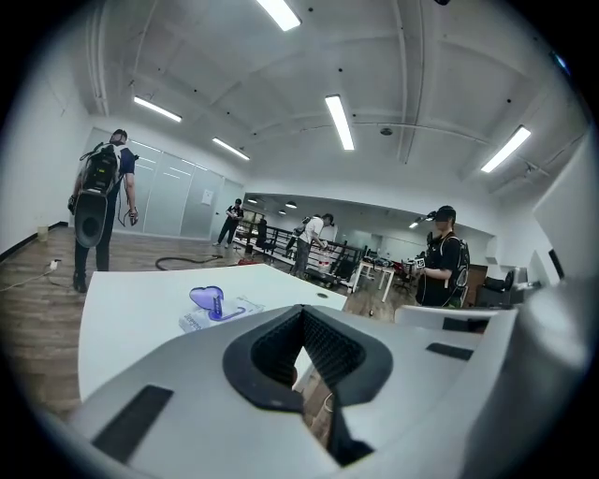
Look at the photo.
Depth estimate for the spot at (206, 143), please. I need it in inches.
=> Around 133.4 inches.
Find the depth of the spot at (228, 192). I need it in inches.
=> Around 181.3 inches.
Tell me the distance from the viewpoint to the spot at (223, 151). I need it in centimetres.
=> Around 393.0 centimetres.
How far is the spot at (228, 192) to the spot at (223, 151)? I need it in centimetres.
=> Around 143.5 centimetres.
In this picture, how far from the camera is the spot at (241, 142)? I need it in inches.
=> Around 152.6 inches.
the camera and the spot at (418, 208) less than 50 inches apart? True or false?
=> False.
